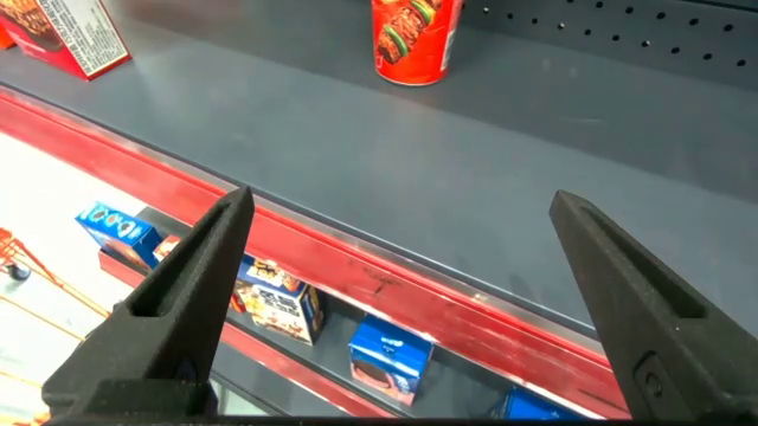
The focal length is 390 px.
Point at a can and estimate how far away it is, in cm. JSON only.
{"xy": [415, 23], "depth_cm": 29.0}
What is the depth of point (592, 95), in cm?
32.3
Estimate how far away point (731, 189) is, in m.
0.258
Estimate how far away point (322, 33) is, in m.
0.388
